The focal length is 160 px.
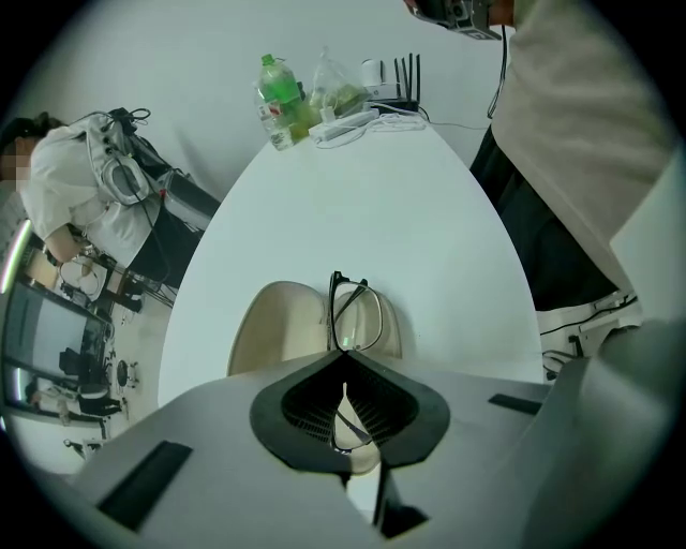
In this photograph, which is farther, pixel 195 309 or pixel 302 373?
pixel 195 309

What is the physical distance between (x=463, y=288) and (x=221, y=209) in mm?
522

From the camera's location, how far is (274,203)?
0.300 meters

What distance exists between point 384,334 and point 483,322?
121mm

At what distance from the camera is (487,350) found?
0.133 meters

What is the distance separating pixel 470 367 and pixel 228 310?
318 mm

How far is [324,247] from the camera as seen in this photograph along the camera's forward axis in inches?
8.96

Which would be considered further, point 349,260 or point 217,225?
point 217,225

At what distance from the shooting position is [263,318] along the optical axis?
14.8cm

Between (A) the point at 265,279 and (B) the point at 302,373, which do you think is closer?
(B) the point at 302,373

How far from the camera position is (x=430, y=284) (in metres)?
0.177

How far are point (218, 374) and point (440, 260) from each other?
0.337 metres

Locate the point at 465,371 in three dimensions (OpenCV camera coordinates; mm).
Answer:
(128, 103, 130)

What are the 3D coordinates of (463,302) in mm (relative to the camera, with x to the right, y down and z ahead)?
(138, 34, 160)

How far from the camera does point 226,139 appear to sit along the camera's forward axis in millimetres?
707

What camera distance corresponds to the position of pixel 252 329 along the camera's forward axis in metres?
0.138

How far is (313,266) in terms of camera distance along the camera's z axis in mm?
217

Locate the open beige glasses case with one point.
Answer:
(277, 327)
